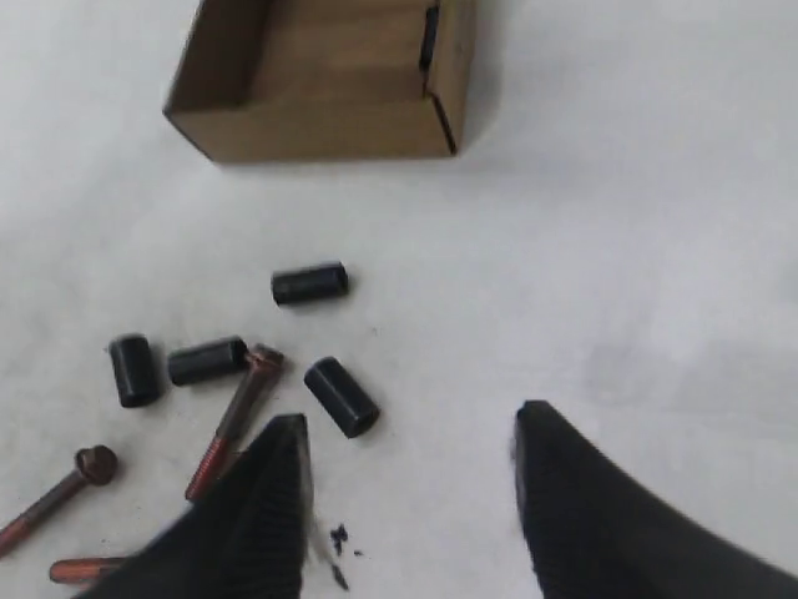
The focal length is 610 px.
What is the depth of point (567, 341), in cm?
25.8
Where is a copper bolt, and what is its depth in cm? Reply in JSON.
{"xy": [95, 464], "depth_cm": 27.9}
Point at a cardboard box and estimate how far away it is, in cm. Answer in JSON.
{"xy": [283, 80], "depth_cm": 37.2}
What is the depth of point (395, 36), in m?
0.362
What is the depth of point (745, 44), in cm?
29.3
